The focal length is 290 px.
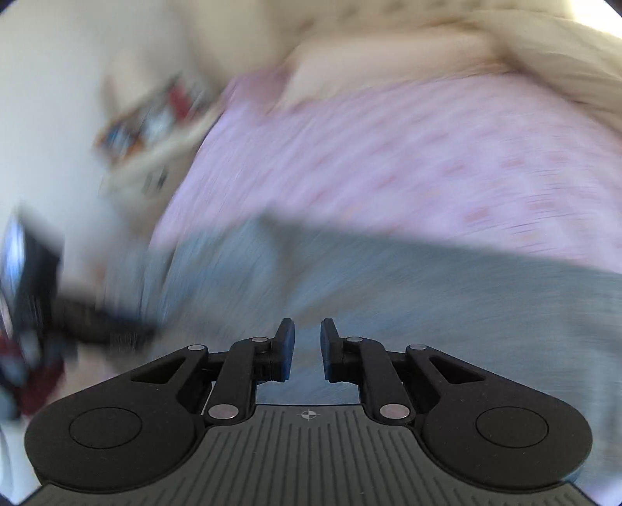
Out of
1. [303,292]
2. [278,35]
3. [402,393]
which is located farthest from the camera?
[278,35]

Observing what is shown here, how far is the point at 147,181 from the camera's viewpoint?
38.30 inches

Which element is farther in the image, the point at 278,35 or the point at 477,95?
the point at 278,35

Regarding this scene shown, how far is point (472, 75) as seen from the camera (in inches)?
21.12

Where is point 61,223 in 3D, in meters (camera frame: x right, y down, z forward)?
(-0.914, -0.137, 0.776)

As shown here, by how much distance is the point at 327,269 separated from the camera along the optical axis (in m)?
0.273

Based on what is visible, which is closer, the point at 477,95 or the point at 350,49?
the point at 477,95

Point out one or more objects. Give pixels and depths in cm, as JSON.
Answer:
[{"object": "pale pillow", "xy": [388, 54], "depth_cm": 57.2}, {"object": "pants", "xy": [388, 280], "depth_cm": 24.3}]

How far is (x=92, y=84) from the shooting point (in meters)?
0.837

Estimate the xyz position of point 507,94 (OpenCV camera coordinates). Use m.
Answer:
(0.419, -0.350, 0.430)

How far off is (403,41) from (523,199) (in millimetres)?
585

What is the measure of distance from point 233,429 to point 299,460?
0.016 meters

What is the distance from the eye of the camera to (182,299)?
0.998 ft

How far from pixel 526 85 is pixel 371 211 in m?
0.587

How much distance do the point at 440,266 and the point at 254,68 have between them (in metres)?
1.078

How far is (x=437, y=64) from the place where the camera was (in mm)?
562

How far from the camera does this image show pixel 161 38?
2.767 feet

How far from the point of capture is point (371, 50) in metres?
0.575
